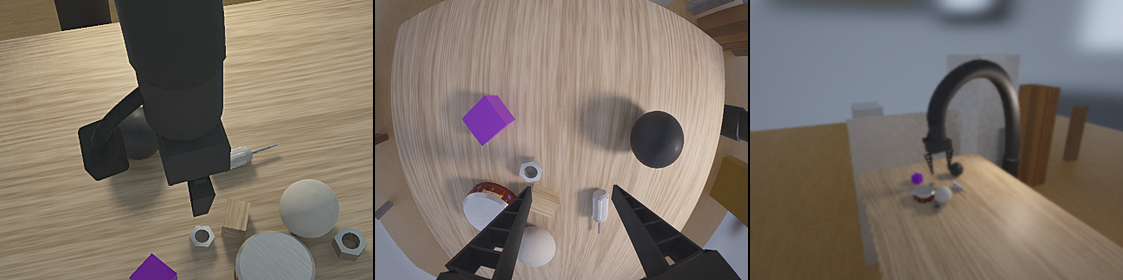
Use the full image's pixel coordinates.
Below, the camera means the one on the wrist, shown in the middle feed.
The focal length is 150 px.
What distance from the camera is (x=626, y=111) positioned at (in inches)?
6.82

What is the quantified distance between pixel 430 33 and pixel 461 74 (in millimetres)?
107

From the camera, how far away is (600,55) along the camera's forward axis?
0.15 metres

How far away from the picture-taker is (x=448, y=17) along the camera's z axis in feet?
0.39

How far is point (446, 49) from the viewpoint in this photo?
0.13 metres

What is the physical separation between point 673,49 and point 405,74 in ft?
1.39

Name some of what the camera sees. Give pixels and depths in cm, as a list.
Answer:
- can (486,203): 15.8 cm
- block (544,200): 17.2 cm
- ball (657,139): 12.3 cm
- screwdriver (600,206): 18.3 cm
- nut (530,175): 18.1 cm

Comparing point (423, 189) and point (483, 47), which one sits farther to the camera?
point (423, 189)

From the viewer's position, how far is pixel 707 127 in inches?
7.44

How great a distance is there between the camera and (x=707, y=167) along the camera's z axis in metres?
0.22

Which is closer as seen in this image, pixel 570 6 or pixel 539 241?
pixel 570 6

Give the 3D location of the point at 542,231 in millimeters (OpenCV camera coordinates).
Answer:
(-27, 133, 189)

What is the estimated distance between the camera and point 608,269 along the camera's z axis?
285 mm

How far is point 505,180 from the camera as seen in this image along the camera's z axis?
18.9cm

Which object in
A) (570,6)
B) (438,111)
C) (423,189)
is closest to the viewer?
(570,6)

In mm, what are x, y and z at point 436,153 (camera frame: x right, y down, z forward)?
(-188, 21, 172)

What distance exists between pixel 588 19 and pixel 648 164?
18.2 centimetres

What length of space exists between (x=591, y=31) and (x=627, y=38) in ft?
0.15
